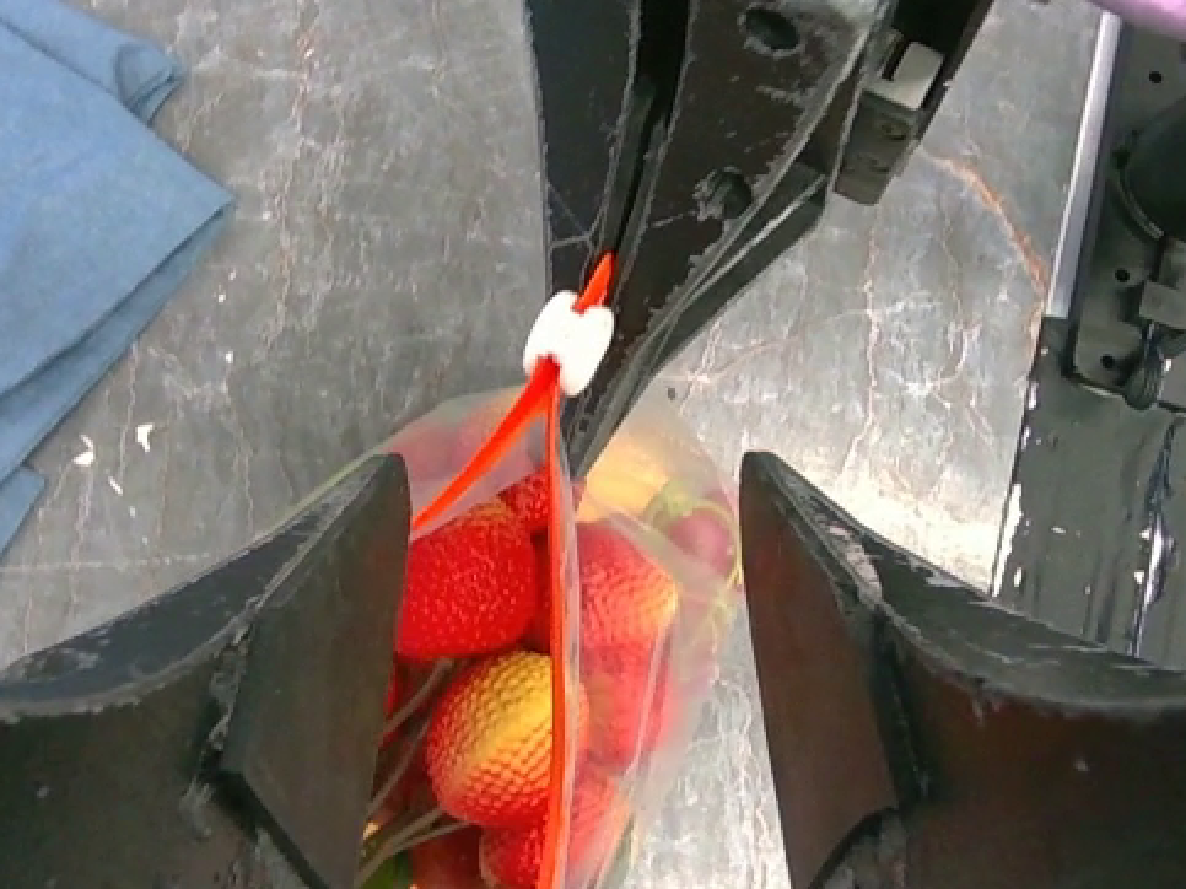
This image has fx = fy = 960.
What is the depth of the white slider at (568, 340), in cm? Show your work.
Physical size ≈ 1.4 cm
Edge pixels: (534, 323), (603, 359)
Size in the image = √((603 − 534)² + (359 − 323)²) = 78 px
Distance = focal length × physical size ÷ size in the image = 960 × 1.4 ÷ 78 = 17.2 cm
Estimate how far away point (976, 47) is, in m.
0.447
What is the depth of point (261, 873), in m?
0.080
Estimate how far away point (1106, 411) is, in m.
0.407
